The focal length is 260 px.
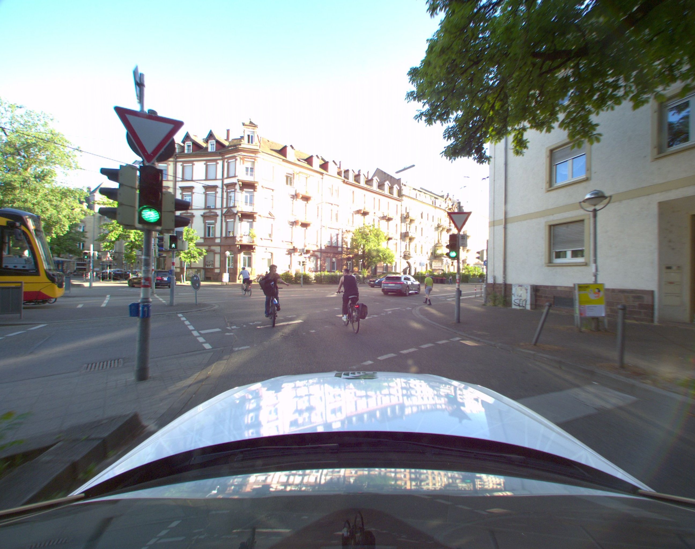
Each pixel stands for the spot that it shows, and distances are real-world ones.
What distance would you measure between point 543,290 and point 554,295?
0.45 metres

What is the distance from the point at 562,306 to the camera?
392 inches

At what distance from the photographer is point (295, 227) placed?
35.0m

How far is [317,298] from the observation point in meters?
14.8

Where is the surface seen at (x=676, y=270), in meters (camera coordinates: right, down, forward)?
(9.28, -0.07, 7.45)

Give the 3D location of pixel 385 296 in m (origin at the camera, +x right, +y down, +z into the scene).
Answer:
(2.28, 1.58, 18.04)

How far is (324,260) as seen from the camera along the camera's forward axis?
125ft

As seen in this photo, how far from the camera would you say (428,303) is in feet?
48.6

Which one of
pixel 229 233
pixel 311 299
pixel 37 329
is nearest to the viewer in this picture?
pixel 37 329

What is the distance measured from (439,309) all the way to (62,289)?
1514cm

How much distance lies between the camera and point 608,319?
27.1 feet

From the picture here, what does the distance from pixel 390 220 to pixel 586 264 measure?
131ft

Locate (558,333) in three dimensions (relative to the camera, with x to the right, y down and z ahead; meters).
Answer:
(5.43, 1.56, 6.84)

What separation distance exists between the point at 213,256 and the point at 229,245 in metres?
2.86

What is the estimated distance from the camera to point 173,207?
3991 mm

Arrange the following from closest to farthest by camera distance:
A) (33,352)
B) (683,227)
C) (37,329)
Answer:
(33,352)
(37,329)
(683,227)

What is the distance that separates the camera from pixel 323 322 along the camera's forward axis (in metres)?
8.19

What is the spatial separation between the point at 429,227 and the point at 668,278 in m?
51.2

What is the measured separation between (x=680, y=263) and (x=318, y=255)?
3335 centimetres

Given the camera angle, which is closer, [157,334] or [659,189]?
[157,334]

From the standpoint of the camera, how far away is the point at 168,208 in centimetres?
396

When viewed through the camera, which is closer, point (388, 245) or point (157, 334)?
point (157, 334)

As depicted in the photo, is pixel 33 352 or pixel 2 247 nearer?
pixel 33 352
